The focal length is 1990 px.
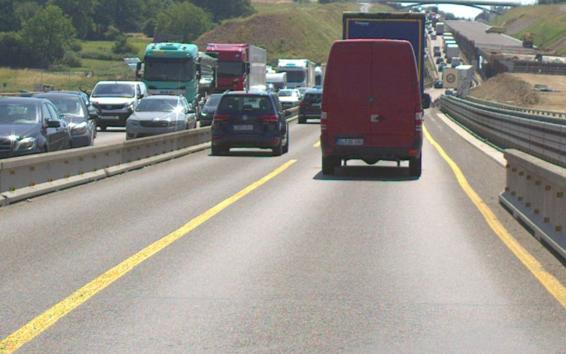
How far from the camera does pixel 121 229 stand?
2243 centimetres

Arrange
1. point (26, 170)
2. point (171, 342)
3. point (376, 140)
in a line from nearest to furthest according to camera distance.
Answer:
point (171, 342), point (26, 170), point (376, 140)

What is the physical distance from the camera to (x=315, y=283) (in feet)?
53.7

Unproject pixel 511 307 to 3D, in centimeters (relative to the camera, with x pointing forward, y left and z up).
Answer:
(1477, -169, -96)

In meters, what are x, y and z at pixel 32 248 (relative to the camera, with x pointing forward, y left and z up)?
(19.49, 2.45, -0.69)

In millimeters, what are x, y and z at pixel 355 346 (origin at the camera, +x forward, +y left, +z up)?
(12270, -447, -1036)

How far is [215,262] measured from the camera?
18237mm

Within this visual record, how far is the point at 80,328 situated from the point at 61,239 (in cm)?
733

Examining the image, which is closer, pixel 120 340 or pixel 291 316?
pixel 120 340

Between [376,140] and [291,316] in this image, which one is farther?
[376,140]

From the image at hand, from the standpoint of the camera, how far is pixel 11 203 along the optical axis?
25676mm

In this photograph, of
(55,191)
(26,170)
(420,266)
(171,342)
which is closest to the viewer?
(171,342)

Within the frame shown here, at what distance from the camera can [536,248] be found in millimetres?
20623

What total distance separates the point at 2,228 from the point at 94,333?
977 cm

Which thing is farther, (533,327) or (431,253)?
(431,253)

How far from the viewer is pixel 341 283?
16.4m

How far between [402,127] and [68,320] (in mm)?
24236

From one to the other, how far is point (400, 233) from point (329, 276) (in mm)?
5473

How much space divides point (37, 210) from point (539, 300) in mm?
11658

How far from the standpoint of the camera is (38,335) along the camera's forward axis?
12501 mm

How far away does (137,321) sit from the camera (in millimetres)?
13464

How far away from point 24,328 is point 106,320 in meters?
0.77

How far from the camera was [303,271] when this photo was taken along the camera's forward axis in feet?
56.9
